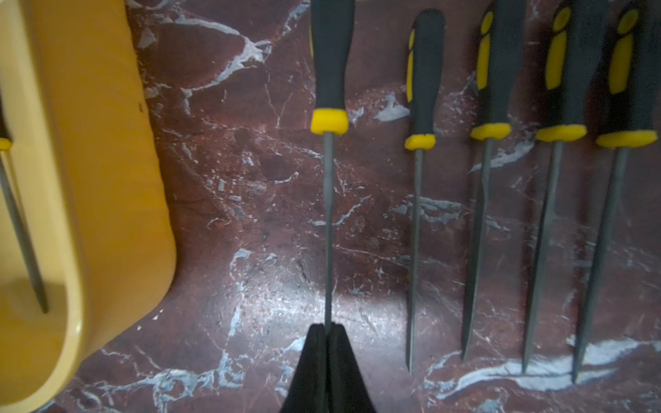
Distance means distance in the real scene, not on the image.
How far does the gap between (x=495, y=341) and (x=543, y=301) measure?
0.105 ft

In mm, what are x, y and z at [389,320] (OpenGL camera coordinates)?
(38, -64, -136)

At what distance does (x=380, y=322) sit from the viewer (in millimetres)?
137

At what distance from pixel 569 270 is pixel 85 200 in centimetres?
23.4

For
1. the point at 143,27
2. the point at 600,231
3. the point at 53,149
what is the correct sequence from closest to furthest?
the point at 53,149
the point at 600,231
the point at 143,27

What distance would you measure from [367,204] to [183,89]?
134 millimetres

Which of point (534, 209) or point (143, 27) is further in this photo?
point (143, 27)

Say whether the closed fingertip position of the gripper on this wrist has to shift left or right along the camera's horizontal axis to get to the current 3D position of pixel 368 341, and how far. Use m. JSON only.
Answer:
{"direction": "right", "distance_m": 0.026}

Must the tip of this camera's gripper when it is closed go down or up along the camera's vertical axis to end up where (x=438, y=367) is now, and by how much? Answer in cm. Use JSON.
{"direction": "down", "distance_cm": 3.8}

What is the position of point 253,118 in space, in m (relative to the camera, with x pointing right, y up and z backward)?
(-0.044, 0.049, -0.142)

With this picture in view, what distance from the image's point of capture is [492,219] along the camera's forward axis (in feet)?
0.414

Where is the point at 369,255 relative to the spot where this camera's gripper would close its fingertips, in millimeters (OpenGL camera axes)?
(26, 22, -41)

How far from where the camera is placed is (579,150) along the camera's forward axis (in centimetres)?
11.9

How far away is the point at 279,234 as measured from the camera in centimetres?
14.4

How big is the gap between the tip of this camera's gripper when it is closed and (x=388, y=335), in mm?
60

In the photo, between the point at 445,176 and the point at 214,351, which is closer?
the point at 445,176

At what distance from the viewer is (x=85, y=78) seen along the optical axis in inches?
4.25

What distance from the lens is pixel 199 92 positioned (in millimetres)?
147

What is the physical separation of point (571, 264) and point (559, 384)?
6.1 centimetres

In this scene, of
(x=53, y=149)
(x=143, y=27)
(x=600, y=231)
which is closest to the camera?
(x=53, y=149)

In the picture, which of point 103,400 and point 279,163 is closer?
point 279,163

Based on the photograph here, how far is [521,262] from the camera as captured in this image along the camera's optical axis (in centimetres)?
12.5

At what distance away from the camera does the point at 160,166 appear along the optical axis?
0.153 metres

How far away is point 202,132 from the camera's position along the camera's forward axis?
0.148 m

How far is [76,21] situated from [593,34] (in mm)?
235

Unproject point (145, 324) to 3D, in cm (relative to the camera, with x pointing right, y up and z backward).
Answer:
(-12.5, -7.8, -16.1)

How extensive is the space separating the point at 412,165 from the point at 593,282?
10.5cm
